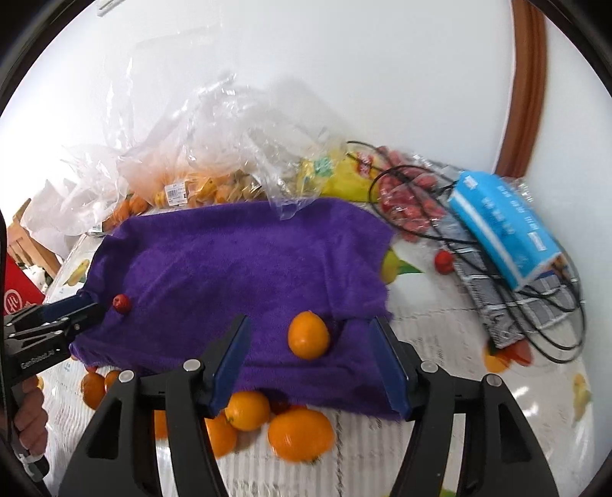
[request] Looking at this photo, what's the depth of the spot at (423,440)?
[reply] 3.8 centimetres
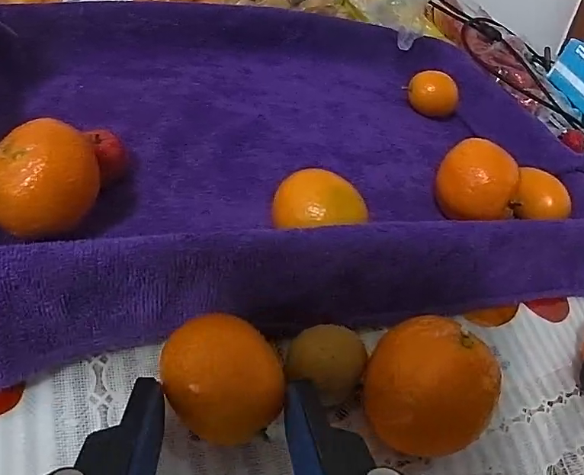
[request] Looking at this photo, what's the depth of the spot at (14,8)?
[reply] 21.7 centimetres
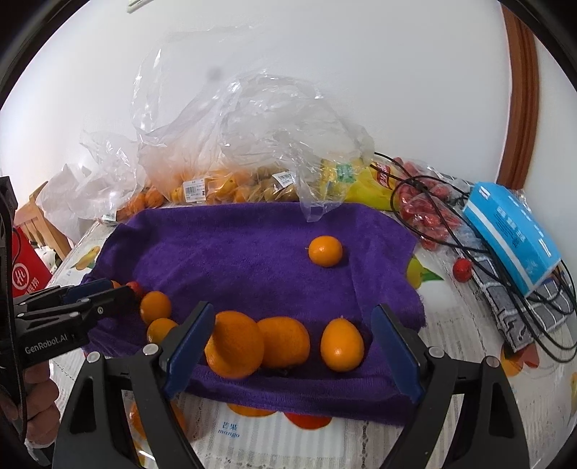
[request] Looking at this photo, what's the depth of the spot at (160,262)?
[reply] 25.0 centimetres
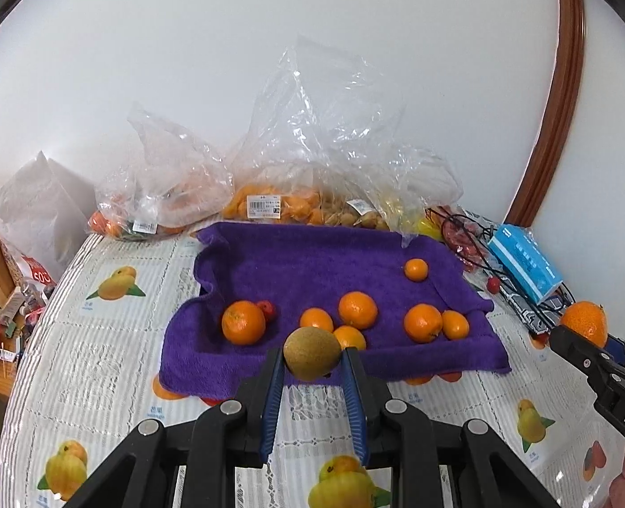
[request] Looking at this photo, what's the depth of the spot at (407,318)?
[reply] 27.9 centimetres
